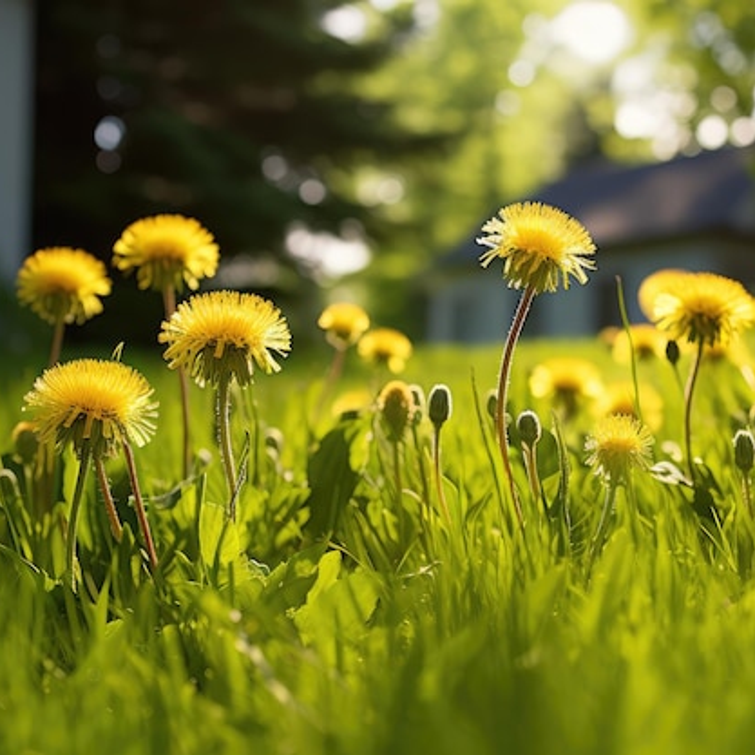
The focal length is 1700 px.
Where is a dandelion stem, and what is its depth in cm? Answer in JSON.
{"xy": [504, 395], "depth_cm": 52.4}
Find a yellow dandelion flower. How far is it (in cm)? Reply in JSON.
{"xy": [93, 406], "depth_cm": 49.6}
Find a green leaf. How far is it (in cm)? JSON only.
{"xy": [335, 475], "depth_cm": 60.3}
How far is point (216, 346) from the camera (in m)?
0.51
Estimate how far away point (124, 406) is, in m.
0.50
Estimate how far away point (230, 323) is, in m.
0.52
